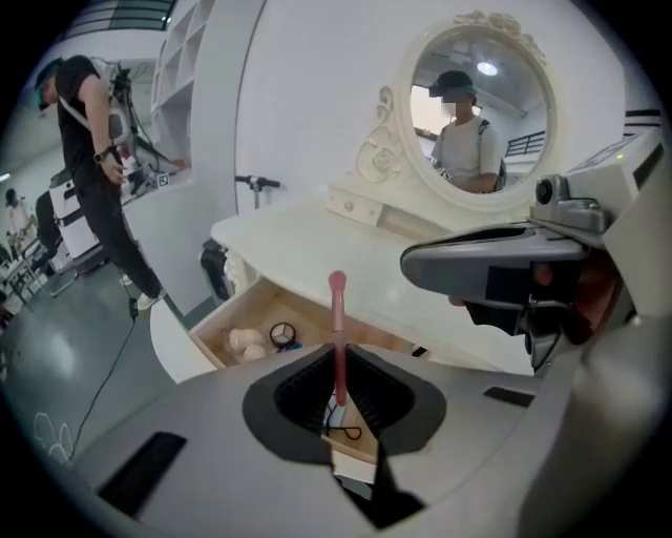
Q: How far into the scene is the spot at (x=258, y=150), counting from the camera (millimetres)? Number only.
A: 623
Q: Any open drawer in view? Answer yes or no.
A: Yes.
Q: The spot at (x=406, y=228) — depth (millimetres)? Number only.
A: 510
